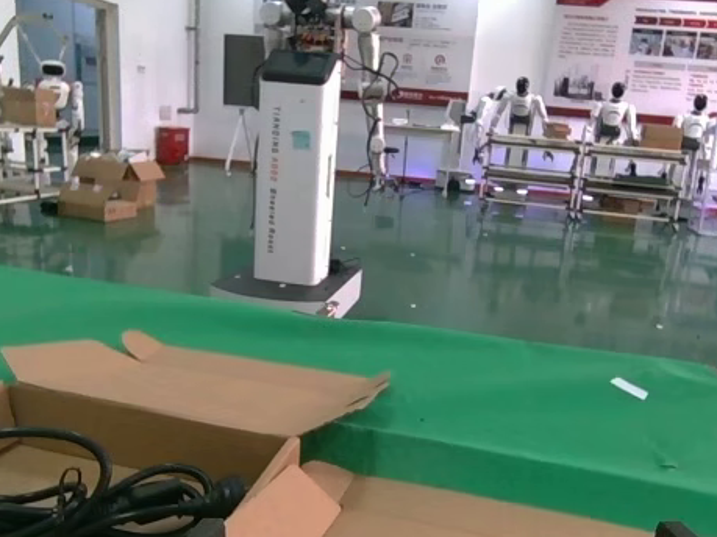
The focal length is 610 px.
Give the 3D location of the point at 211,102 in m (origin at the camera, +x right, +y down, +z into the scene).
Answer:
(-1.646, -1.871, 7.031)

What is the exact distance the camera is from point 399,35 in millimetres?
6365

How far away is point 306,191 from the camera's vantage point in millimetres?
2563

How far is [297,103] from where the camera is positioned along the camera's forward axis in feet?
8.110

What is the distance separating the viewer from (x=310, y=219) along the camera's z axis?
2595 mm

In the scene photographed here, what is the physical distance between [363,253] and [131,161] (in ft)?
7.295

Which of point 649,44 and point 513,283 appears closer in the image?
point 513,283

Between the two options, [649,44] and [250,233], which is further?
[649,44]

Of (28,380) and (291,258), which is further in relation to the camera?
(291,258)

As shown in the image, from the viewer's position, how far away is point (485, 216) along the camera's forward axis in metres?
5.564

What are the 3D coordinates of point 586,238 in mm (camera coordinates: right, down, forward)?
(1939, -258, 5101)

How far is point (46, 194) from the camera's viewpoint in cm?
515.0

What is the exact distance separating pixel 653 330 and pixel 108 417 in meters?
3.192

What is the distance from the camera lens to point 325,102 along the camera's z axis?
8.105ft

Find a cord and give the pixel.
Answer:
(33,503)

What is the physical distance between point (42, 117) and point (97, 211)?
2.630ft

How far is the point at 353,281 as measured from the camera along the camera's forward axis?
2896 mm

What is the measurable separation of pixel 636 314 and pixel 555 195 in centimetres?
289.2
